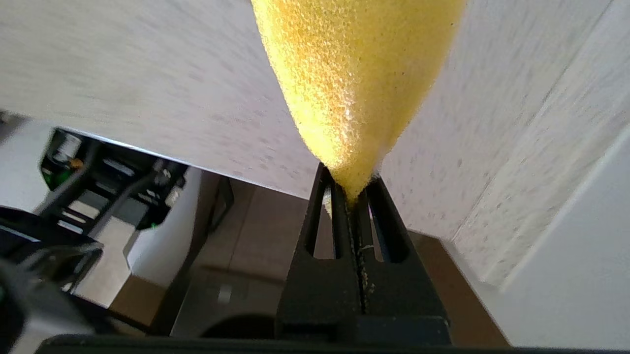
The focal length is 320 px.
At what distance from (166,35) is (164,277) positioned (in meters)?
0.985

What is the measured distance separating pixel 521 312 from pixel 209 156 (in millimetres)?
240

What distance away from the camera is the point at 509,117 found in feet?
0.677

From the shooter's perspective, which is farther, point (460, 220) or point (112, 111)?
point (460, 220)

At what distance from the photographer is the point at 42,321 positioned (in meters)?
0.224

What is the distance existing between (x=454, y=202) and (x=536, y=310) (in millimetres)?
92

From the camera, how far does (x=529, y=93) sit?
20.1 cm

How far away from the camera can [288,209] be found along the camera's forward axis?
1120mm

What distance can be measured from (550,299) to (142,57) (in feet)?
0.989

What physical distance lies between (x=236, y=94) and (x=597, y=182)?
0.220 m

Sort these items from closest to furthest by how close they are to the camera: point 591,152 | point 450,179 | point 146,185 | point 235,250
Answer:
point 591,152 → point 450,179 → point 146,185 → point 235,250

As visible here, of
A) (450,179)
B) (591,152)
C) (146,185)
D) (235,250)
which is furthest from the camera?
(235,250)

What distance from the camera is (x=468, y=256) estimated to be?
0.227 m

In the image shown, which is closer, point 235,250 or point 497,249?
point 497,249

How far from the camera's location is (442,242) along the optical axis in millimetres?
253

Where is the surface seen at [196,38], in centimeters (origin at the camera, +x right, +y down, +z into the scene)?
(-6.6, -7.7, 17.6)

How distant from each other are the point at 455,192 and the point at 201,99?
0.601 ft

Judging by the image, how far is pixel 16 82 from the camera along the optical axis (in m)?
0.180

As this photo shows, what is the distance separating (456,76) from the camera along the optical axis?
0.635ft

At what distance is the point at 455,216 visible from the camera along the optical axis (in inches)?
9.31

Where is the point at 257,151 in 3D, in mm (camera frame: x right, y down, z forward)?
(-37, -16, 206)

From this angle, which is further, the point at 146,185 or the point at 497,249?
the point at 146,185

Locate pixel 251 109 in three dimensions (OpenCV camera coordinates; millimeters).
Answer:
(-39, -41, 195)
